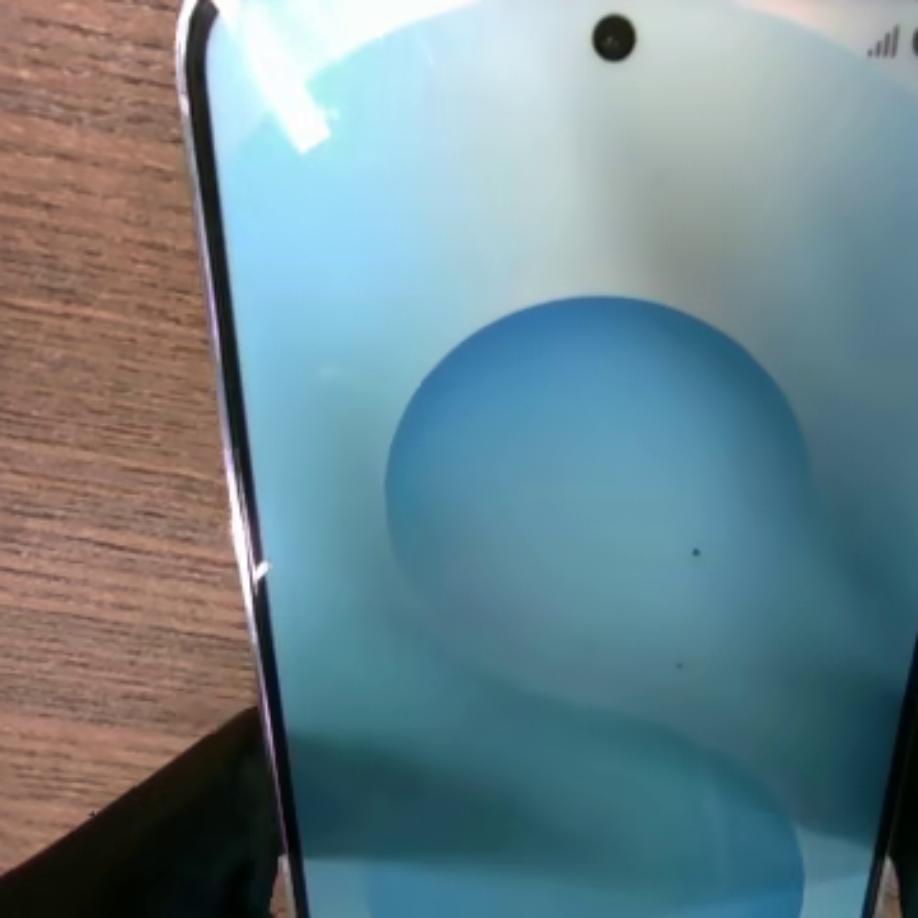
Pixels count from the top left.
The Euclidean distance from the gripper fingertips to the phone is 6 centimeters.
